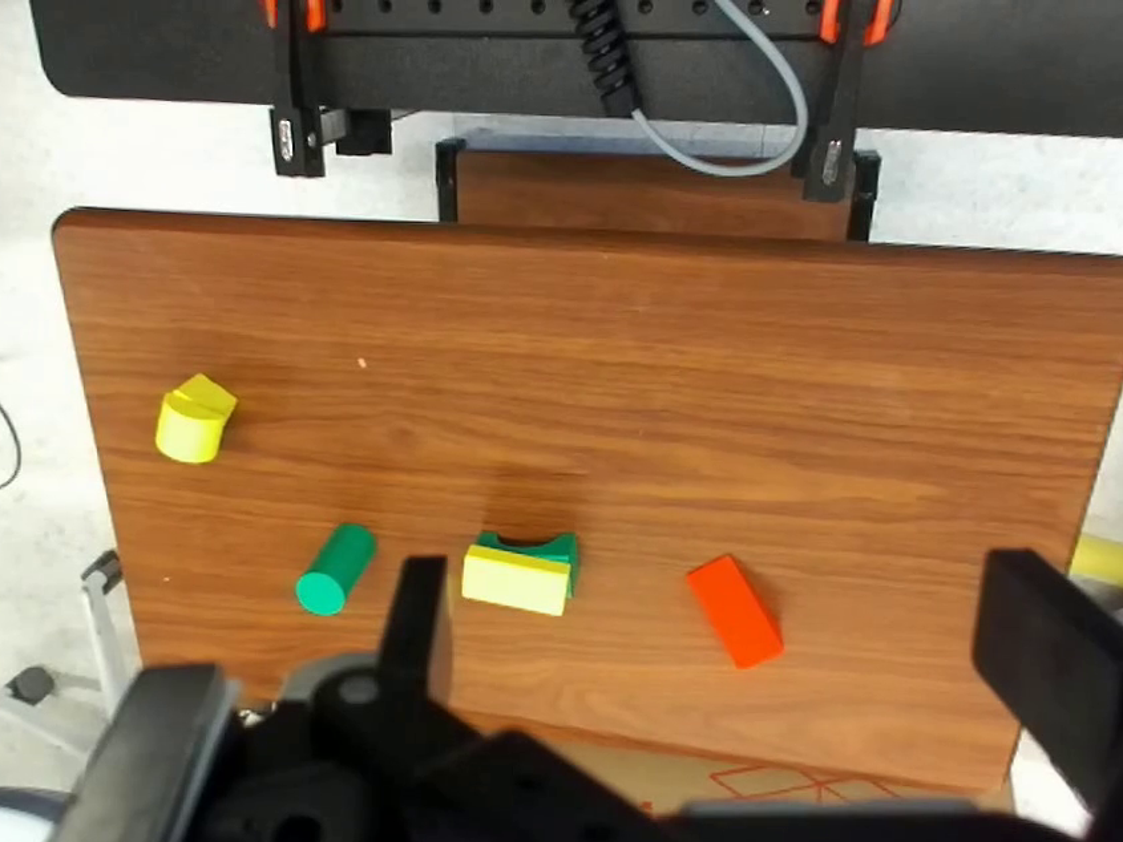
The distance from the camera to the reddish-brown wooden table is 52.5 centimeters.
